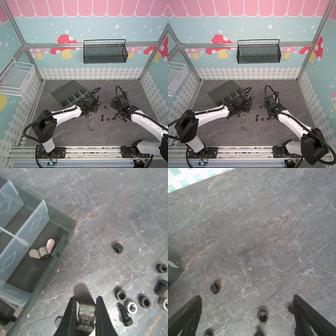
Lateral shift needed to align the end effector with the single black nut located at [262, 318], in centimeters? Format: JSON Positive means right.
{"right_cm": 3.4}
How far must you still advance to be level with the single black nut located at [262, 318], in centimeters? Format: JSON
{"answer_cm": 4.9}
